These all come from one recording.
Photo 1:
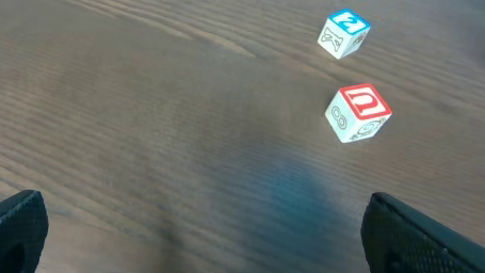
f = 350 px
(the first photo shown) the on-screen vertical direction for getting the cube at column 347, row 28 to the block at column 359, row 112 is down
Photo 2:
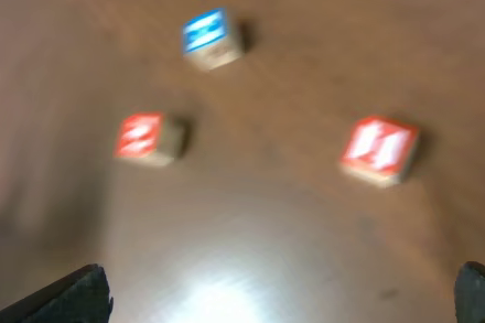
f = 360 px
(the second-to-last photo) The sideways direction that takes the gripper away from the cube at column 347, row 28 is left.
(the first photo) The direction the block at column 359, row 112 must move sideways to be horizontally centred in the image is left.
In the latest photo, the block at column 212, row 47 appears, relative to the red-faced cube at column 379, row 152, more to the left.
